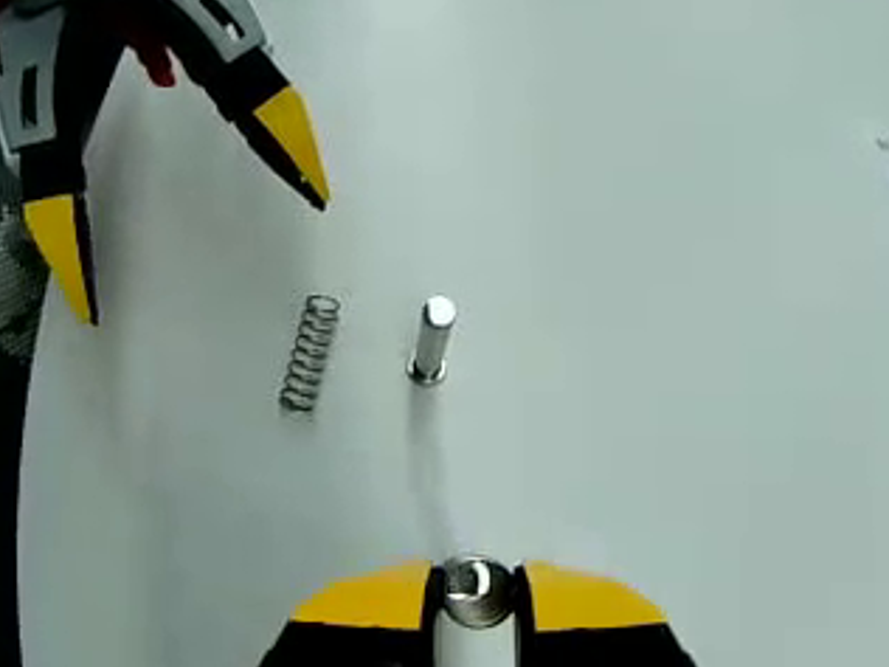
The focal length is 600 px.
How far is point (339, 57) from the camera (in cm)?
34.8
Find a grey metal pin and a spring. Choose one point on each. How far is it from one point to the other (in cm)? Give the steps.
Grey metal pin: pixel (434, 316), depth ≈ 20.6 cm
Spring: pixel (316, 325), depth ≈ 25.3 cm
Difference in the image plane ≈ 5.6 cm
Depth difference = 25.3 - 20.6 = 4.7 cm
Distance = sqrt(difference in the image plane^2 + depth difference^2) = sqrt(5.6^2 + 4.7^2) = 7.3 cm
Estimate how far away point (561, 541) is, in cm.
22.9
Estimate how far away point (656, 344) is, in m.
0.283
